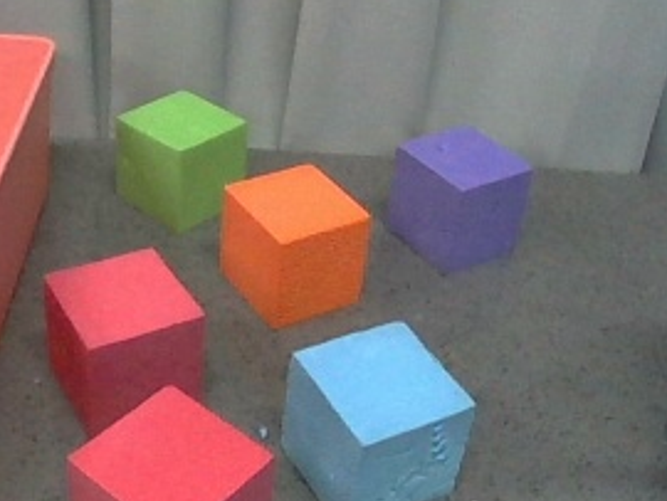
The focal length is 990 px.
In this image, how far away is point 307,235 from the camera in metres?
0.528

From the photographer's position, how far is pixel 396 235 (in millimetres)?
643

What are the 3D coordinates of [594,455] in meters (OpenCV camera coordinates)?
(0.127, 0.101, 0.502)

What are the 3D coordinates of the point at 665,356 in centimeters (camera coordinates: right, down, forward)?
(18.5, 6.0, 57.5)

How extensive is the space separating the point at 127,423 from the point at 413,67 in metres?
0.379

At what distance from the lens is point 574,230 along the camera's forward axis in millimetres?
676

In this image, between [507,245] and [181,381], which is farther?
[507,245]

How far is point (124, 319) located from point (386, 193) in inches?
11.05

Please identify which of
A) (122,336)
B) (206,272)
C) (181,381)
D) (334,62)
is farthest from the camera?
(334,62)

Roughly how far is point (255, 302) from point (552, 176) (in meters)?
0.281

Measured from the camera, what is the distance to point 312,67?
683 mm

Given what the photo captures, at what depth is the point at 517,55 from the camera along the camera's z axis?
0.694 meters

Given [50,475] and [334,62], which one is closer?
[50,475]

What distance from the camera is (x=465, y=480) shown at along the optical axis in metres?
0.477

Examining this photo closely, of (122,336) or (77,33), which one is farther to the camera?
(77,33)

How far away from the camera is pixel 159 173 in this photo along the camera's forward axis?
61.1 centimetres

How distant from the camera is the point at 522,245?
0.654 meters

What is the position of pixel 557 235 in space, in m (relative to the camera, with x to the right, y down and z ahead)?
(0.146, -0.010, 0.671)

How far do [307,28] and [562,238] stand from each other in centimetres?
21.9

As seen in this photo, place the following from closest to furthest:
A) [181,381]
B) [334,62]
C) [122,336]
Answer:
[122,336], [181,381], [334,62]

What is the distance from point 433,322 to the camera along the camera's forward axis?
0.575 meters

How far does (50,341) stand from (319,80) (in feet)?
0.954

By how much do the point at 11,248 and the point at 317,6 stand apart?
26.5 centimetres
